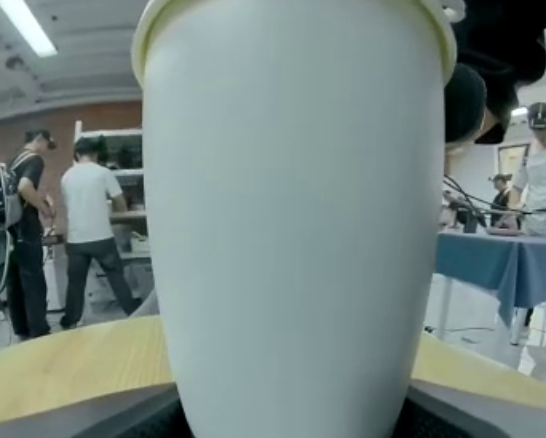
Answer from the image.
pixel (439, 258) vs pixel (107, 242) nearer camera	pixel (439, 258)
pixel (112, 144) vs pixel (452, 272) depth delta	123 cm
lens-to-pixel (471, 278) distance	97 cm
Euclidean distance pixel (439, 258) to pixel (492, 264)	46 cm
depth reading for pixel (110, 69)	260 cm
